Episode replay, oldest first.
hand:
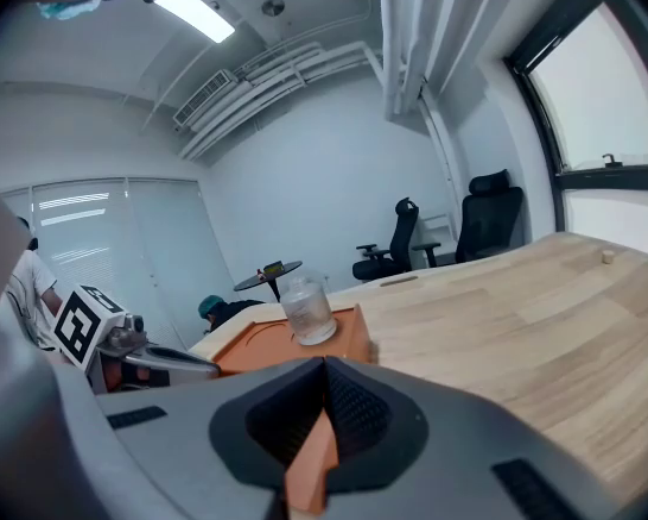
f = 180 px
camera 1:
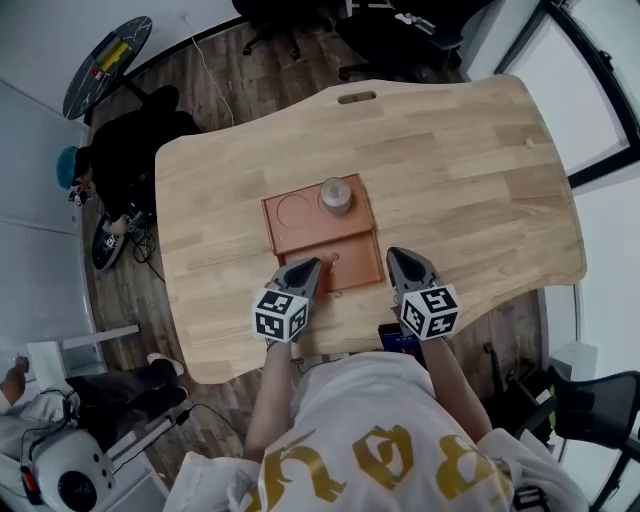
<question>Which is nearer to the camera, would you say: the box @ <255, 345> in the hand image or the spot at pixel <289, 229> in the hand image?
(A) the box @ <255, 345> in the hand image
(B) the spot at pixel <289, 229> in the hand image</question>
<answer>(A)</answer>
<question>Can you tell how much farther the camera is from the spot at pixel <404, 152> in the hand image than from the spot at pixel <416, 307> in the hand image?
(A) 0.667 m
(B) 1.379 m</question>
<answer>(B)</answer>
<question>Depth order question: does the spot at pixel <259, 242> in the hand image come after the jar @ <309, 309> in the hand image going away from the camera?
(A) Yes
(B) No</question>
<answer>(A)</answer>
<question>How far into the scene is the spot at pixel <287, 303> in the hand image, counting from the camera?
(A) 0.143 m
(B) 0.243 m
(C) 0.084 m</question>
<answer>(B)</answer>
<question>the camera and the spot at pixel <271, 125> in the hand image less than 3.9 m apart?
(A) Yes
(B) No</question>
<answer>(A)</answer>
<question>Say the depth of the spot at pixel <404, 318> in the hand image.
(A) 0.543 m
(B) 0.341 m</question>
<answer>(B)</answer>
